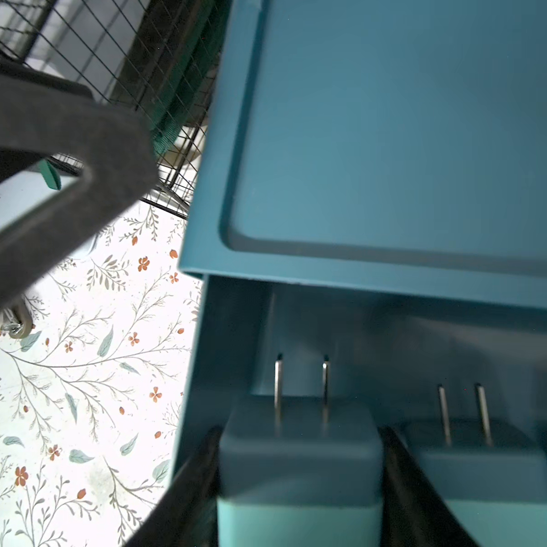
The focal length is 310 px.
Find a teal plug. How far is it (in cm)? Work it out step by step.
Position in the image: (299, 464)
Endpoints: (219, 451), (383, 451)
Apparent size = 383 − 219 = 164 px
Physical size ≈ 3.9 cm
Distance from the camera = focal length × physical size ÷ apparent size = 310 × 3.9 ÷ 164 = 7.4 cm
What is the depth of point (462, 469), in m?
0.094
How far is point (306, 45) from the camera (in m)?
0.086
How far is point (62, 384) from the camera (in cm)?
34.3
